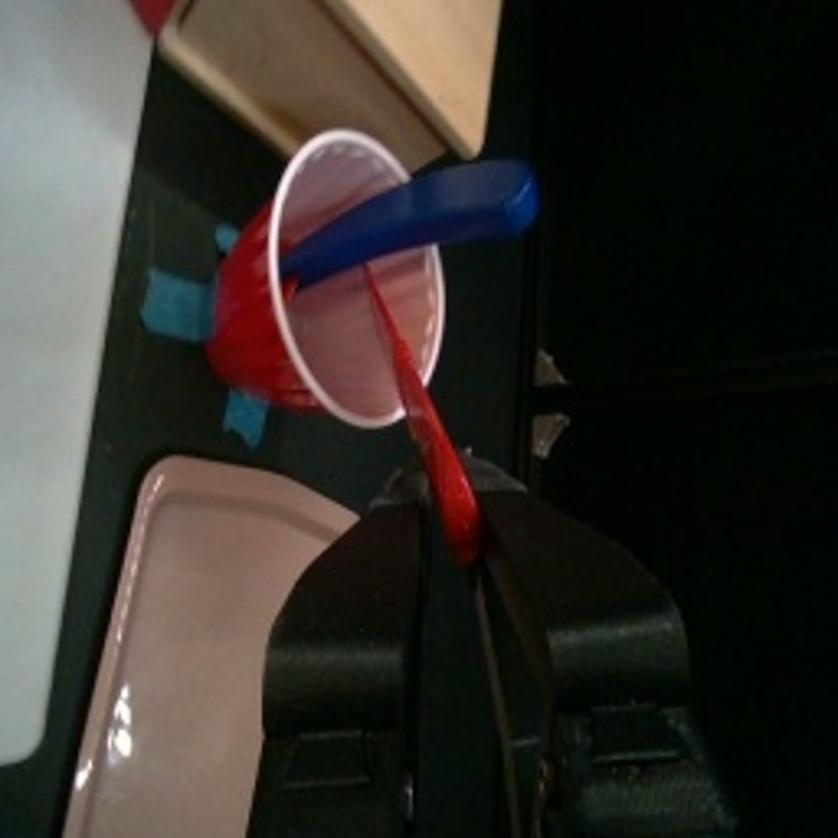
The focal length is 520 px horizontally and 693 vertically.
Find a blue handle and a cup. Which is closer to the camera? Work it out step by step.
Blue handle: pixel (486, 198), depth ≈ 22.2 cm
Cup: pixel (319, 348), depth ≈ 28.4 cm
Comparison: 22.2 < 28.4
Closer to the camera: blue handle
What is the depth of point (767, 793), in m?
0.32
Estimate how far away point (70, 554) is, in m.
0.22
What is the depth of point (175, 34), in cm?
25.0
